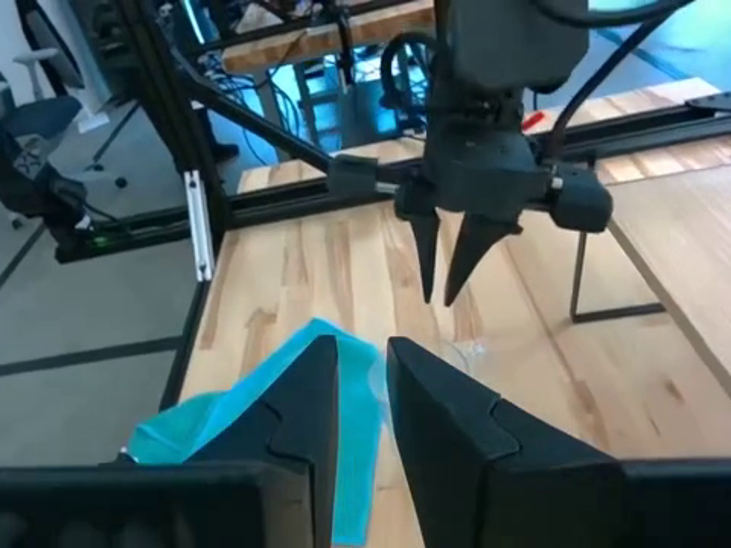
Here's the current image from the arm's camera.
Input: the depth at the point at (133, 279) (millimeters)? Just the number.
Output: 2276
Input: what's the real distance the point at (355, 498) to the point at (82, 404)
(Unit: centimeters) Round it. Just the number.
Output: 171
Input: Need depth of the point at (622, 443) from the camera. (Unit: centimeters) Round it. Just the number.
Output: 40
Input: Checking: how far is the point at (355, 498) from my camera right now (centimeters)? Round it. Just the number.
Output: 39
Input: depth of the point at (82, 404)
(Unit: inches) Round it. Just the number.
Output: 68
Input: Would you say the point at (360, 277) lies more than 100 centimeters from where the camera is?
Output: No.
